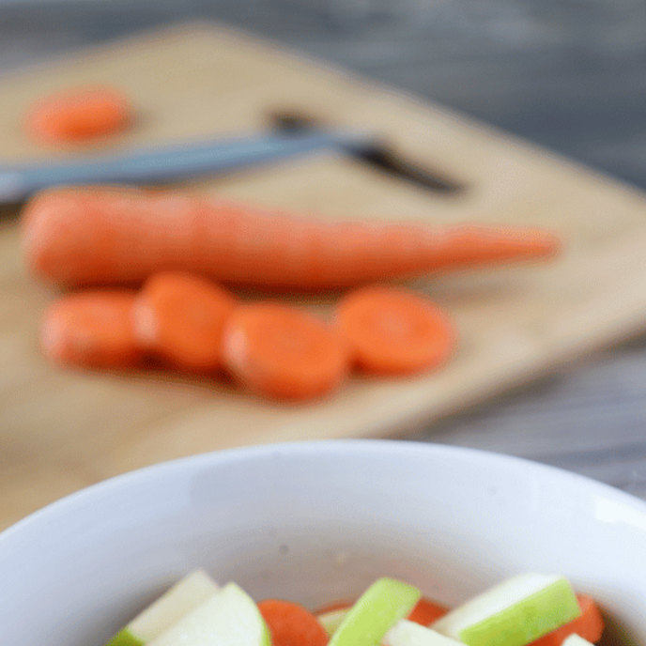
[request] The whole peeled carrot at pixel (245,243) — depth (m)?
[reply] Depth: 0.628 m.
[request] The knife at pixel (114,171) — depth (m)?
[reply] Depth: 0.677 m.
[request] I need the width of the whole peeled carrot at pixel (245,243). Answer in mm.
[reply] 25 mm
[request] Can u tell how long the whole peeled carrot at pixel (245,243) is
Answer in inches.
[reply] around 6.9 in
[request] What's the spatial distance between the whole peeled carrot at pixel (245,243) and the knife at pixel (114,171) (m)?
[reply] It comes to 0.076 m.
